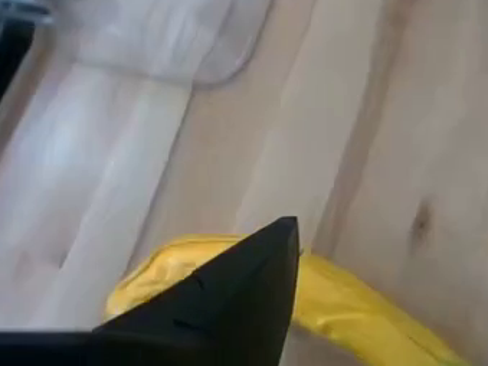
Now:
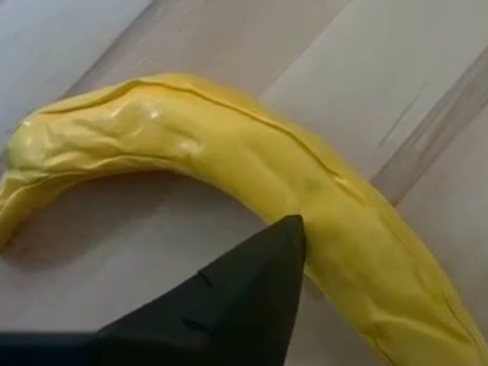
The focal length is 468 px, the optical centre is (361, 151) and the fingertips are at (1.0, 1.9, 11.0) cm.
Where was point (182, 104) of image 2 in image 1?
[182, 254]
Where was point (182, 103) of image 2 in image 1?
[181, 253]
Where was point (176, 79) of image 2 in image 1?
[181, 239]
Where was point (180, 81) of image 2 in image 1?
[183, 239]
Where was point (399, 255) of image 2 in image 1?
[326, 283]
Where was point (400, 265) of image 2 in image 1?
[327, 288]
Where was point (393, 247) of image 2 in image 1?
[322, 281]
